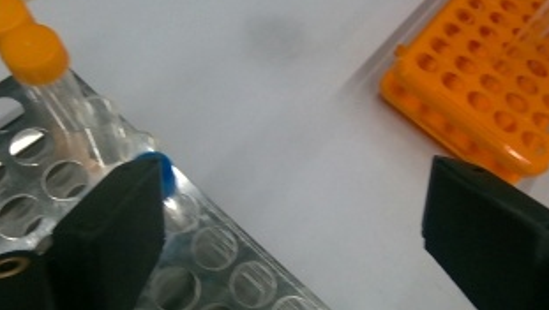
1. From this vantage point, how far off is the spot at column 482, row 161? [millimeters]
286 mm
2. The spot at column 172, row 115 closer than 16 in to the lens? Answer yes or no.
yes
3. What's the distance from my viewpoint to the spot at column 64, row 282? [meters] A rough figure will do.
0.06 m
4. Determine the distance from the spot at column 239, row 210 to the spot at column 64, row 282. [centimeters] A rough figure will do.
19 cm
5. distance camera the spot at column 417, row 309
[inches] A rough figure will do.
10 in
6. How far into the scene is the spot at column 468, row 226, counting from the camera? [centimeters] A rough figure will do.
8 cm
